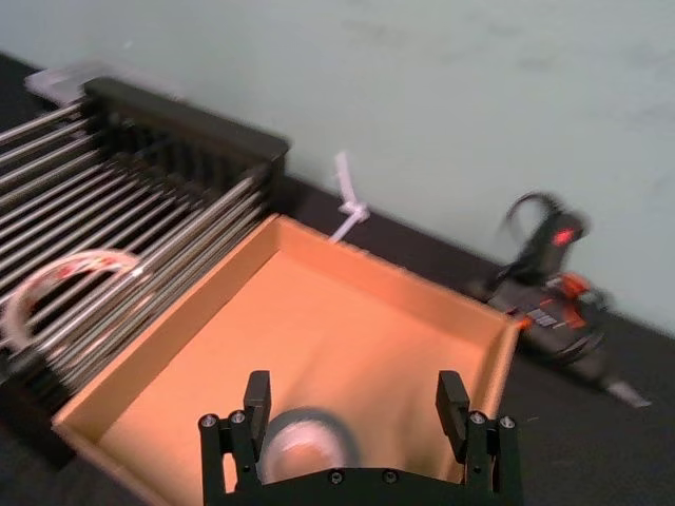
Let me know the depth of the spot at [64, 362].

The distance between the camera and the spot at [64, 362] comes out to 20.9 cm.

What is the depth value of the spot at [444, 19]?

The depth of the spot at [444, 19] is 29.5 cm.

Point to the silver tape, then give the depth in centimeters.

[307, 436], 24.9 cm

